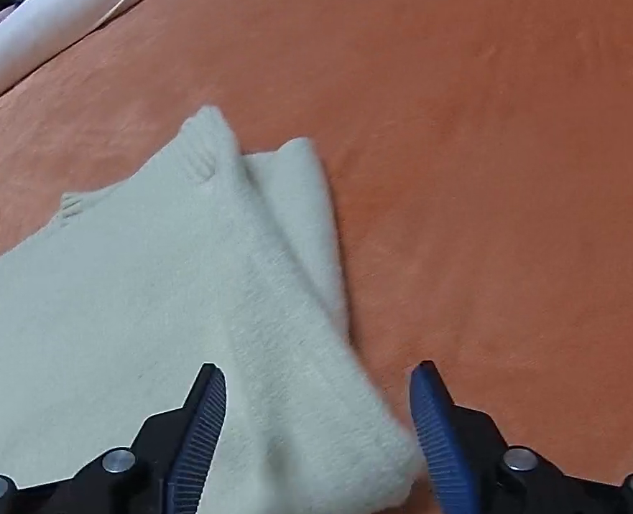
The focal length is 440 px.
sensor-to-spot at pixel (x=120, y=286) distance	23 cm.
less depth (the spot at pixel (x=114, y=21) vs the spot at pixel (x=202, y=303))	The spot at pixel (x=202, y=303).
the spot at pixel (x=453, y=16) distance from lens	35 cm.
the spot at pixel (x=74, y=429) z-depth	18 cm.
